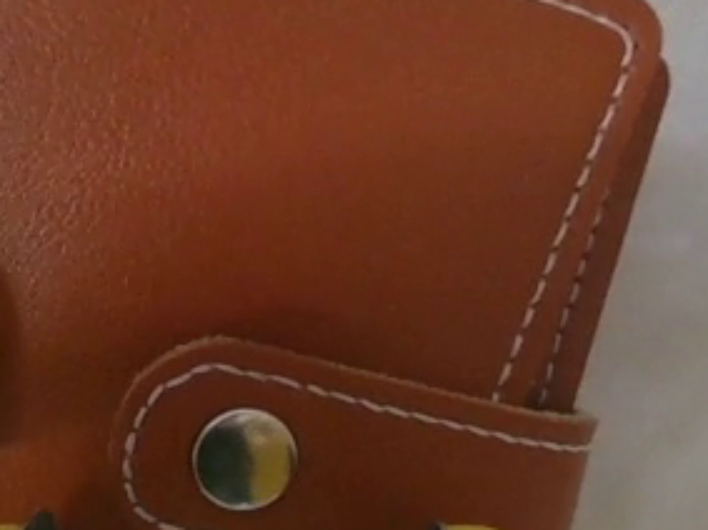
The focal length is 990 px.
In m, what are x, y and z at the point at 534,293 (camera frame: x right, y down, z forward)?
(0.017, 0.003, 0.097)

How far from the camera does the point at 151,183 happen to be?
9.1 centimetres

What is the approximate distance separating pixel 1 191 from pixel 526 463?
0.056 metres

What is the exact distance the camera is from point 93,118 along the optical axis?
3.50 inches

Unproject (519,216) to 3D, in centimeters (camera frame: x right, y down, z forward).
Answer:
(1.5, -0.5, 9.5)

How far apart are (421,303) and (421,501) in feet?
0.061

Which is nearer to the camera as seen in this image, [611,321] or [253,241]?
[253,241]

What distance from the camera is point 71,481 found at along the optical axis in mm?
94

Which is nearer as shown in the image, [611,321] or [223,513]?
[223,513]

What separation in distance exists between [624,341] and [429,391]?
0.046 meters

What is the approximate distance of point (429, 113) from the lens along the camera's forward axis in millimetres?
92

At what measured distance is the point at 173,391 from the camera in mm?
90

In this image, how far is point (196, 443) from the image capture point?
91mm

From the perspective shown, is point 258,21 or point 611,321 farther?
point 611,321

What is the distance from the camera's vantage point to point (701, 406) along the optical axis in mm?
127

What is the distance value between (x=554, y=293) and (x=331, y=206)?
0.075ft

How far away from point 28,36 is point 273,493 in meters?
0.048

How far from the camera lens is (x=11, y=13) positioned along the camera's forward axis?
8.7 centimetres

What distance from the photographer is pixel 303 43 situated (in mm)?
90

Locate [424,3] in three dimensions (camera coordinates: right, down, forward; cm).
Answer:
(0.6, -2.4, 9.1)
